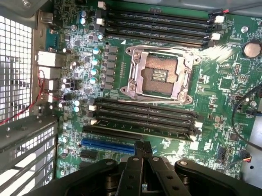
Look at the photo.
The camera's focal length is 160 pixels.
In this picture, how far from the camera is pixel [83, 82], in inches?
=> 9.4 in
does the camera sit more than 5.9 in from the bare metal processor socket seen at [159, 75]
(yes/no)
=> yes
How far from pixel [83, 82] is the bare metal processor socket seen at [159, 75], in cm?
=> 11.2 cm
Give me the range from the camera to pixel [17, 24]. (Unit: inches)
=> 6.8 in
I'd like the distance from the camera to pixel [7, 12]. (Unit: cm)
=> 15.8 cm
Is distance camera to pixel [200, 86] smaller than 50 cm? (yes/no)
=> yes
